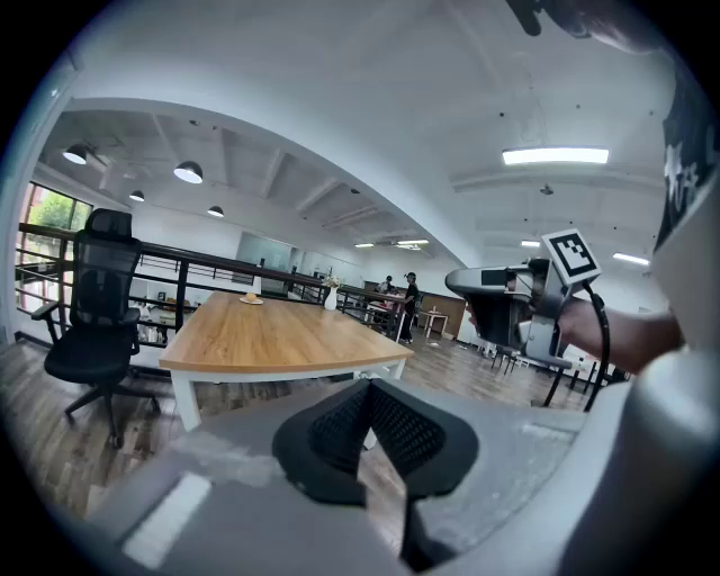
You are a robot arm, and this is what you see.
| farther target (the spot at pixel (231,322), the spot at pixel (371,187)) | spot at pixel (371,187) |
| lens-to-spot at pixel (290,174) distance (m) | 3.94 |
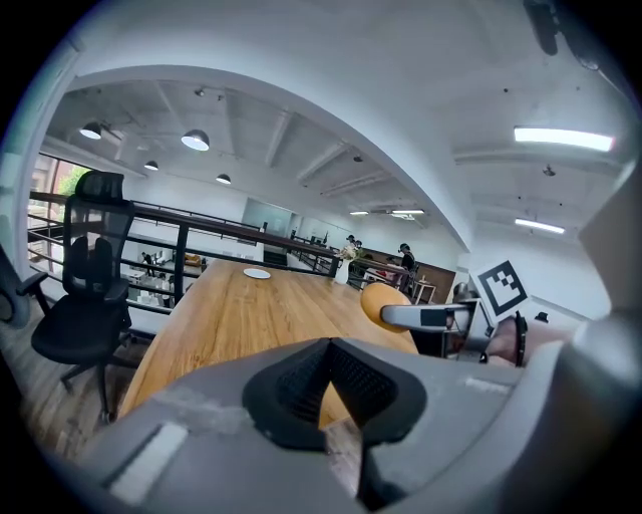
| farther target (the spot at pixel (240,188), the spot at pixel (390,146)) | spot at pixel (240,188) |
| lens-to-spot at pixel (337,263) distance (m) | 1.43 |
